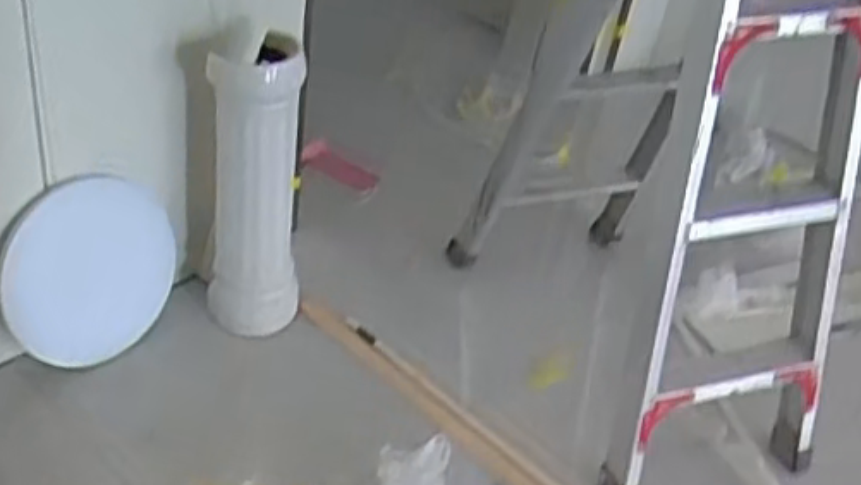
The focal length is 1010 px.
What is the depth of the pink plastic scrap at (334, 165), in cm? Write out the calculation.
Edges: (301, 150), (378, 182)
Physical span ~ 16.2 cm
Apparent span = sqrt((378 - 301)**2 + (182 - 150)**2) = 83 px
Distance from the camera = focal length * physical span / apparent span = 1010 * 16.2 / 83 = 197.1 cm
